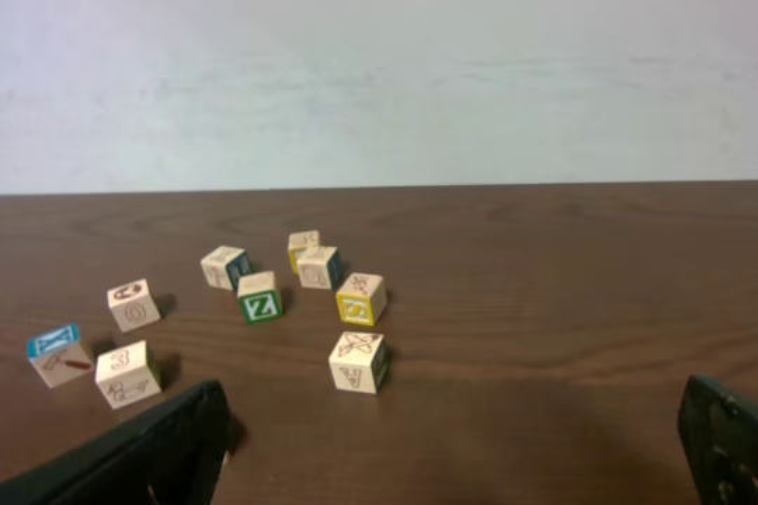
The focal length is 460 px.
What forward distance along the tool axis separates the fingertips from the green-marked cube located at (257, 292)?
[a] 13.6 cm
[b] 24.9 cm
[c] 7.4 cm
b
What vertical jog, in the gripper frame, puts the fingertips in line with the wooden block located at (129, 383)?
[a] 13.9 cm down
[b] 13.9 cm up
a
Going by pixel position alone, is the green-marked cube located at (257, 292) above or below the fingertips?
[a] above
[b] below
a
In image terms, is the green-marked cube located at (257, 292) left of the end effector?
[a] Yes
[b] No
a
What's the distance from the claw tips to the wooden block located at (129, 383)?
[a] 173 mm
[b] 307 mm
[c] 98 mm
b
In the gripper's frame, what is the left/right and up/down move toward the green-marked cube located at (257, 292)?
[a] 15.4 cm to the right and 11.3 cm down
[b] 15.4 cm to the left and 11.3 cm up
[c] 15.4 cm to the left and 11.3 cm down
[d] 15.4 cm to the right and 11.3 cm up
c
